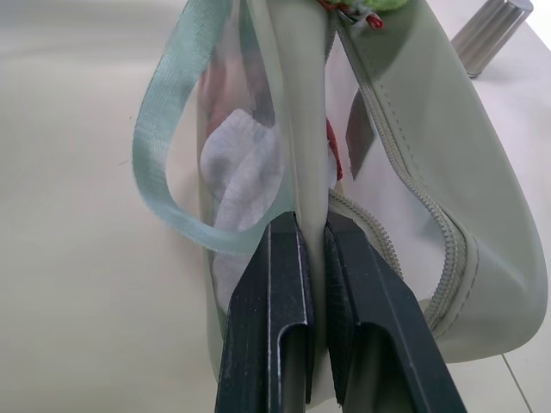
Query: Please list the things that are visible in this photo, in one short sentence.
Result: The photo shows a black gripper, a pale green zippered bag with a light teal strap and some fabric-like items inside, a fuzzy green item, and a silver metallic cylinder, all above a pale surface.
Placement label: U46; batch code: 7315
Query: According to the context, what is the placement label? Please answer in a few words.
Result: The label is U46.
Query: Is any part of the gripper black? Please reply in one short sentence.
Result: Yes, the gripper's jaws are black.
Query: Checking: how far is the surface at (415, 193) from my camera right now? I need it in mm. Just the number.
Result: 106
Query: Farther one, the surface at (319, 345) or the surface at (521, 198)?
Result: surface at (521, 198)
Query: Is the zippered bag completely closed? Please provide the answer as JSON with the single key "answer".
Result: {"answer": "no"}
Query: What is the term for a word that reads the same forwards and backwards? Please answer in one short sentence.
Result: Such a word is called a palindrome.
